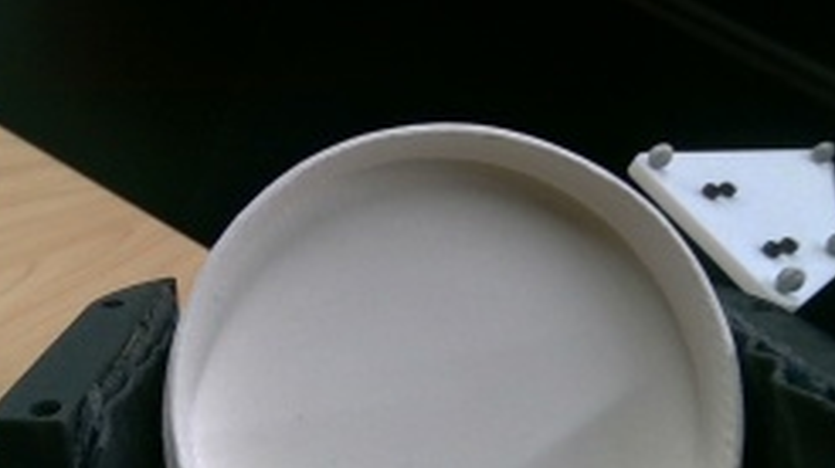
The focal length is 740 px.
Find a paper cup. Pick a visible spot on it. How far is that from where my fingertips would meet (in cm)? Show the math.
Where the fingertips would meet: at (415, 332), depth ≈ 11.2 cm
Paper cup: at (453, 395), depth ≈ 9.3 cm
Ahead = object depth − fingertip depth = 9.3 − 11.2 = -1.9 cm
Right of the fingertips ≈ 0.3 cm
Down from the fingertips ≈ 0.8 cm
Total distance = √(ahead² + right² + down²) = √((-1.9)² + 0.3² + 0.8²) = 2.1 cm
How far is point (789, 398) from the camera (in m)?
0.08
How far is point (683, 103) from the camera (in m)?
1.11
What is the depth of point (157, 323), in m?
0.09
